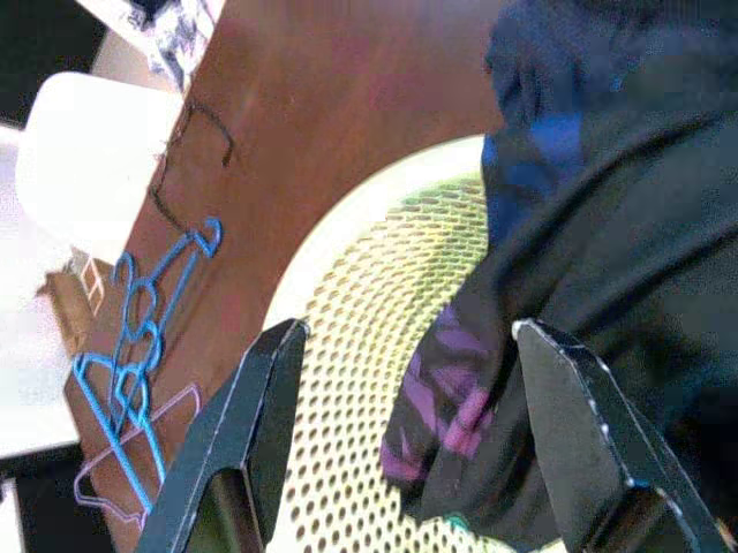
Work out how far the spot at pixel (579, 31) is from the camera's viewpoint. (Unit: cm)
21.2
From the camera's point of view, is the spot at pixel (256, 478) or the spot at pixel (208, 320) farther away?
spot at pixel (208, 320)
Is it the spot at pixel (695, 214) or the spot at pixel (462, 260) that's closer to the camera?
spot at pixel (695, 214)
